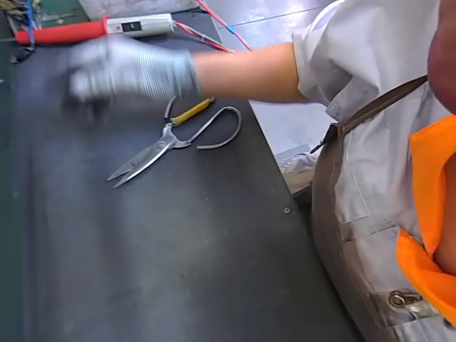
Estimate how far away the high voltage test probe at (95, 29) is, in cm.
46.4
